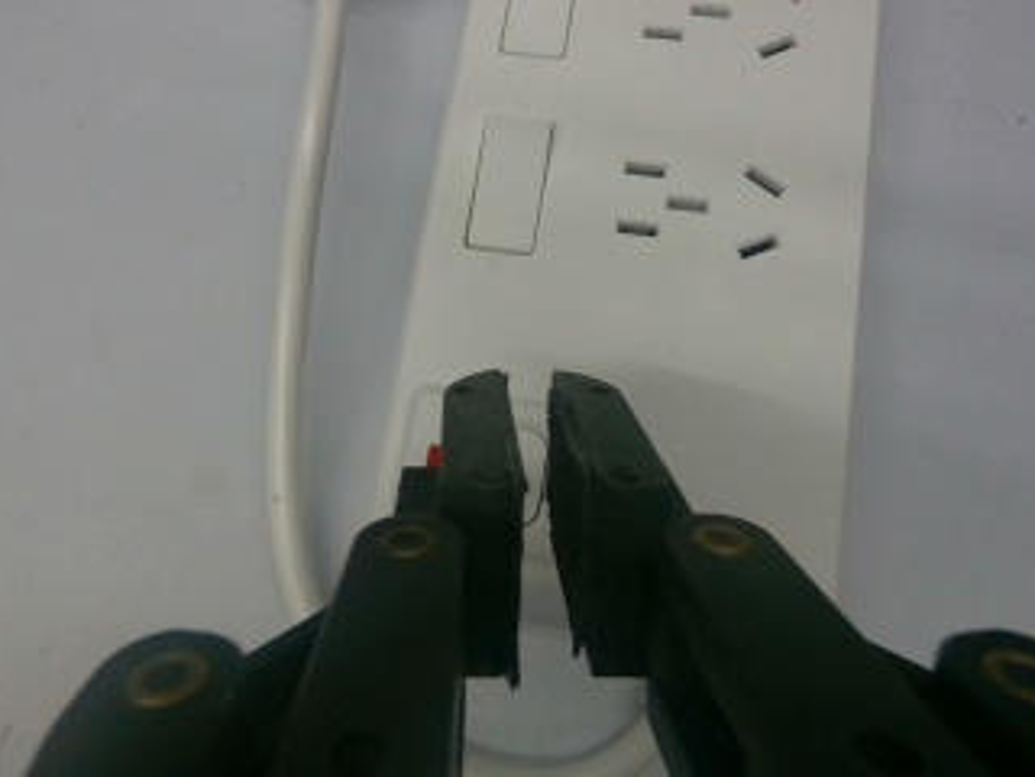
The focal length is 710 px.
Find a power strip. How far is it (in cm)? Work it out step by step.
Pixel: (638, 254)
Edges: (425, 231), (854, 296)
Size in pixels = sqrt((854 - 425)^2 + (296 - 231)^2) = 434 px
Physical size ≈ 8.3 cm
Distance from the camera = focal length * physical size / size in pixels = 710 * 8.3 / 434 = 13.6 cm
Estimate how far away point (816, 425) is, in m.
0.129
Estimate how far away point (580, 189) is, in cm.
14.0
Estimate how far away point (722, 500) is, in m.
0.127
